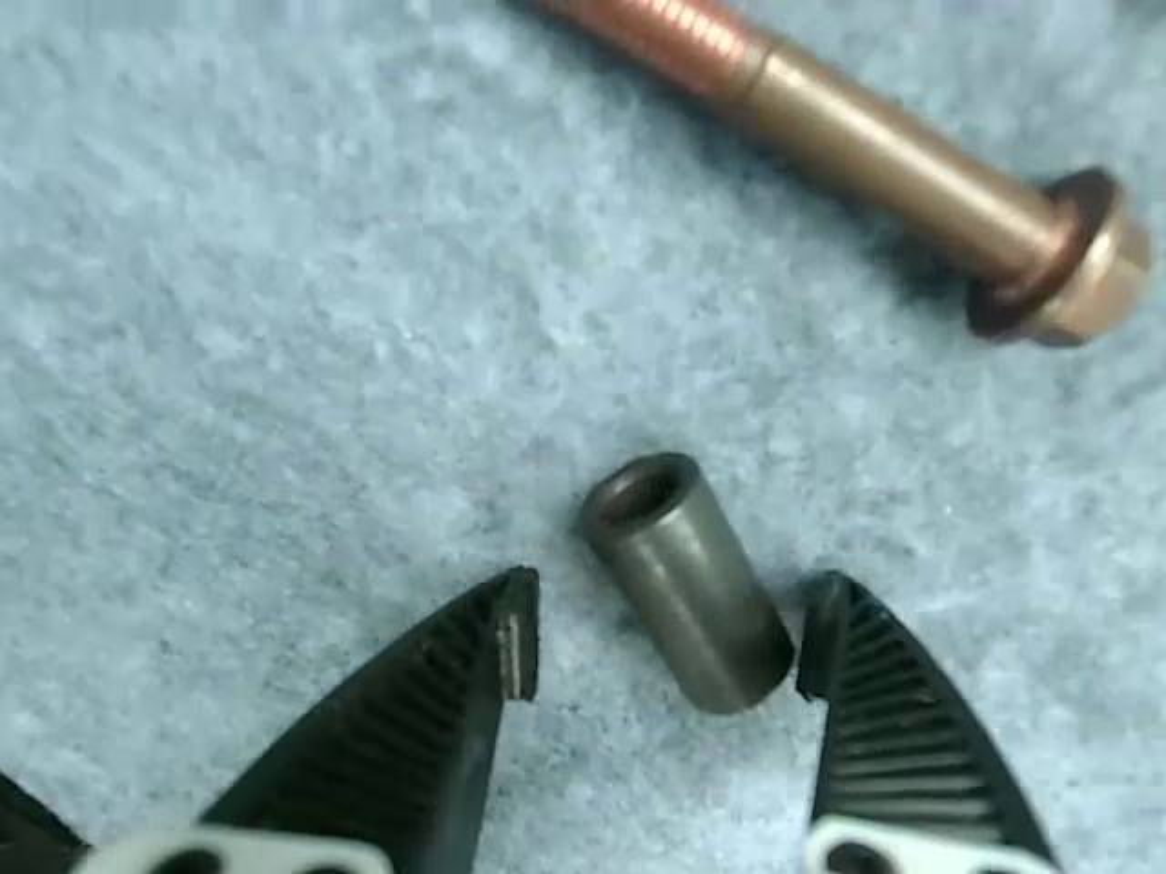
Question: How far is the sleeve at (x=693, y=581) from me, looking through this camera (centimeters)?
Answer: About 11 centimeters

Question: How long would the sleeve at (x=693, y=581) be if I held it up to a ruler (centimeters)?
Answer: About 4 centimeters

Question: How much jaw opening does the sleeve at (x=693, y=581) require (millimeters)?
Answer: About 17 millimeters

